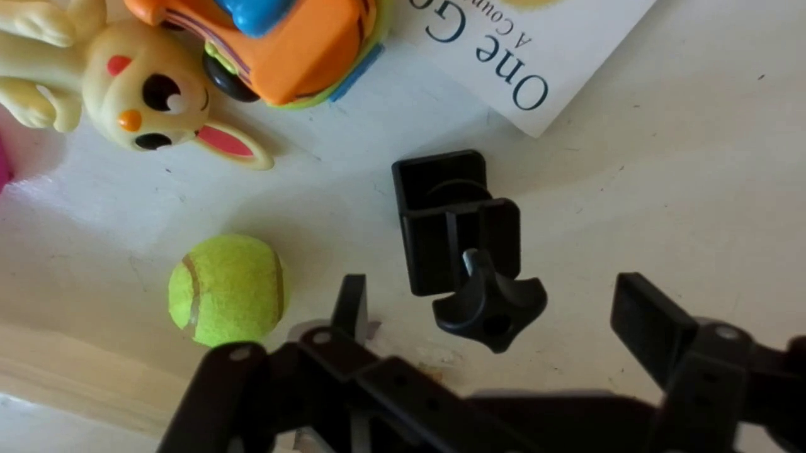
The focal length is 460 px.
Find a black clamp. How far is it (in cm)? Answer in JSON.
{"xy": [463, 233], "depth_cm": 20.4}
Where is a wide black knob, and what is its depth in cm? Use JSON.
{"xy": [491, 304], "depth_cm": 16.2}
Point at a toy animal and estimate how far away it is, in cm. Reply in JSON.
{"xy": [148, 91], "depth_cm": 18.9}
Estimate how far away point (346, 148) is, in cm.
25.2
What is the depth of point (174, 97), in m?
0.194
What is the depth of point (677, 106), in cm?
25.8
